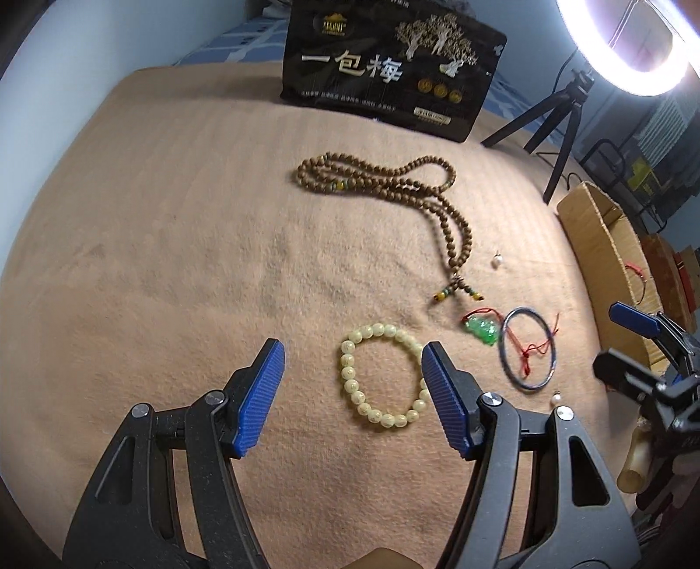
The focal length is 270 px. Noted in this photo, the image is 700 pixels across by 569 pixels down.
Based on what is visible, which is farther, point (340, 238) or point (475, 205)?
point (475, 205)

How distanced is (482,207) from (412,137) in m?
0.111

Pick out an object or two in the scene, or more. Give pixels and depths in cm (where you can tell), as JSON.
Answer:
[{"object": "black tripod", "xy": [572, 130]}, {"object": "long brown bead necklace", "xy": [394, 188]}, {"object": "blanket", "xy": [175, 263], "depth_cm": 14.9}, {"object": "black printed bag", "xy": [390, 66], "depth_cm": 22.6}, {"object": "cream bead bracelet", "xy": [372, 414]}]

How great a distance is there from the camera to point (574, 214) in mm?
246

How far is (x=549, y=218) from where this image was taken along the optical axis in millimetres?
272

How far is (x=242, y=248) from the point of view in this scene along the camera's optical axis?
165mm

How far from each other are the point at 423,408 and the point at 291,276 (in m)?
0.114

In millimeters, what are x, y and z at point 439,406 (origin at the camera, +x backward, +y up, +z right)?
(-90, -50, 34)

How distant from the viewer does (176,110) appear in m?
0.218

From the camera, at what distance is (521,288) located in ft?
0.667

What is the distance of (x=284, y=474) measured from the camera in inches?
4.38

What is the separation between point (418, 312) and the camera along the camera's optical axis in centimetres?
17.2

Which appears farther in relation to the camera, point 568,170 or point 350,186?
point 568,170

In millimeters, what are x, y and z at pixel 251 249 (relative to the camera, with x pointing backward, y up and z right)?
(-166, 17, -64)

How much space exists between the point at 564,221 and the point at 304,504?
39.8 cm

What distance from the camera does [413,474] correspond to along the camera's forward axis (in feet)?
0.403

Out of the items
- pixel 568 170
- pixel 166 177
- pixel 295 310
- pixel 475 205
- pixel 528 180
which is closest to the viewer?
pixel 295 310

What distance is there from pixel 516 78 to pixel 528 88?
0.115m
